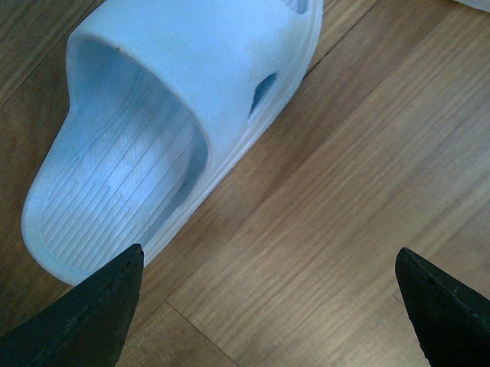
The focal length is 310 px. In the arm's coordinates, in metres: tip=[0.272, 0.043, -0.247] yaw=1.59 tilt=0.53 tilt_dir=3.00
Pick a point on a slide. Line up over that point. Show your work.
Slide: at (169, 115)
Where the gripper would land: (243, 222)
Offset right in the picture ≈ -0.045 m
Offset up in the picture ≈ 0.063 m
Picture right, in the arm's axes = (cos(yaw), sin(yaw)) = (cos(1.59), sin(1.59)) = (-0.019, 1.000)
Picture up, in the arm's axes = (-sin(yaw), cos(yaw)) = (-1.000, -0.019)
Move = offset right × picture right + offset up × picture up = -0.045 × (-0.019, 1.000) + 0.063 × (-1.000, -0.019) = (-0.062, -0.046) m
Goal = tip + move = (0.272, 0.043) + (-0.062, -0.046) = (0.210, -0.003) m
Length of the move = √((-0.062)² + (-0.046)²) = 0.077 m
Lined up to begin with (within 0.02 m)? 0.077 ≥ 0.02, so no
